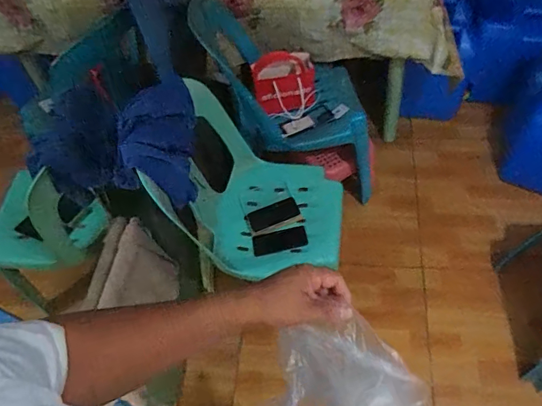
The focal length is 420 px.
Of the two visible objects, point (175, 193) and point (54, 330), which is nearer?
point (54, 330)

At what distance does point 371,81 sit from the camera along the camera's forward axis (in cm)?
207.1

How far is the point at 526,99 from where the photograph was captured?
1.406 meters

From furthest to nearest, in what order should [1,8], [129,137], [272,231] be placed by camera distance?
[1,8]
[272,231]
[129,137]

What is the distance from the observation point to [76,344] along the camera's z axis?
423 millimetres

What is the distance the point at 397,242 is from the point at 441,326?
33.2 centimetres

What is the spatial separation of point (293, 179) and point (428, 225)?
589 millimetres

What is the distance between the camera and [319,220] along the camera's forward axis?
119.5 centimetres

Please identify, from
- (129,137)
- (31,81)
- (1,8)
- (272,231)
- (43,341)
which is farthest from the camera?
(31,81)

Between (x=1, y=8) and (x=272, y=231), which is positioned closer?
(x=272, y=231)

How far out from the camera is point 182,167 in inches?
36.88

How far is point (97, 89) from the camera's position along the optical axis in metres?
1.358

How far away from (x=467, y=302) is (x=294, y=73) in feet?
3.027

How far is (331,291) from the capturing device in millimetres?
487

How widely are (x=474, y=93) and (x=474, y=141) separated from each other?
0.211m

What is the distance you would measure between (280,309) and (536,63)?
5.233 ft

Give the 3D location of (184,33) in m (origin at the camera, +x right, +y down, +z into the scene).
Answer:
(-0.249, -0.493, 1.248)

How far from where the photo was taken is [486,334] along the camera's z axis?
1267 mm

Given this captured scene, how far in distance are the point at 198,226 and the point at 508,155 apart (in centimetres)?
113.5

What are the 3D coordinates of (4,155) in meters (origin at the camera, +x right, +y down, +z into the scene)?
(-1.098, -0.196, 1.824)

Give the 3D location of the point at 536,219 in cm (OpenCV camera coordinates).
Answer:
(93.1, 5.7, 141.4)

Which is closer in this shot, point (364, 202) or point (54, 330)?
point (54, 330)

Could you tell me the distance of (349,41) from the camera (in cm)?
129.4
